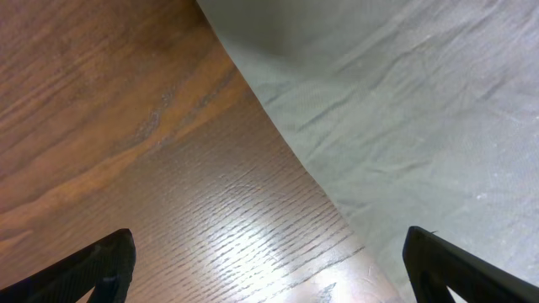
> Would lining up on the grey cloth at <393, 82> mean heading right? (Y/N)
Y.
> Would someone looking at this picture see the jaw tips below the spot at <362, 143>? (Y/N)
Y.
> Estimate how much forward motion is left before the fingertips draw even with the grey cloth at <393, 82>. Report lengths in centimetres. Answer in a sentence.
Counting only the direction the gripper points, the grey cloth at <393, 82> is ahead of the jaw tips by 12 centimetres.
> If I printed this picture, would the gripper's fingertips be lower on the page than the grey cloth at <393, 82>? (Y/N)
Y.
